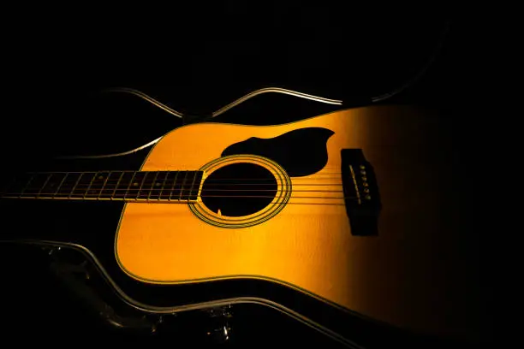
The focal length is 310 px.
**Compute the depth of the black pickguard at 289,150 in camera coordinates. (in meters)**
Approx. 0.433 meters

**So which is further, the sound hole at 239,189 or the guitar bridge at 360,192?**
The sound hole

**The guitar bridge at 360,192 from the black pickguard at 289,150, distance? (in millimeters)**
Approx. 119 millimeters

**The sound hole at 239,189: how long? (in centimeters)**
Approx. 10.5 centimeters

